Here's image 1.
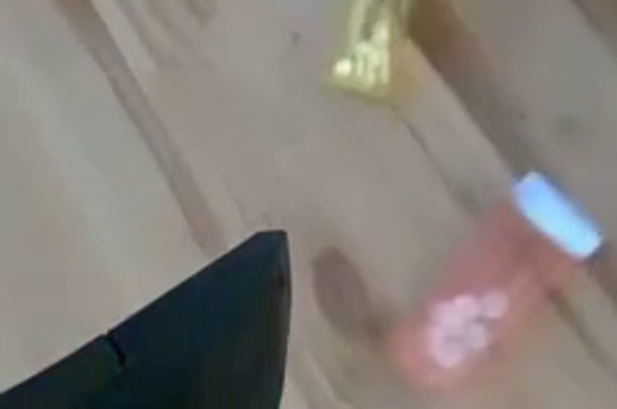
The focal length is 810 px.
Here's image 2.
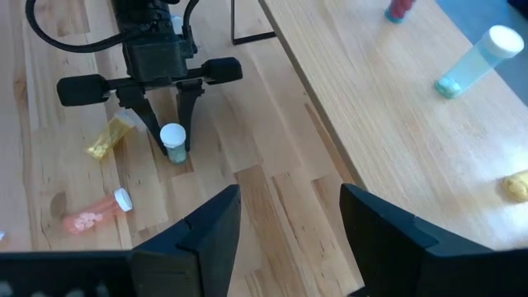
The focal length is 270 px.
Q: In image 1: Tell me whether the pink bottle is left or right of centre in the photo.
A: right
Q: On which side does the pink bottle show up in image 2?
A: left
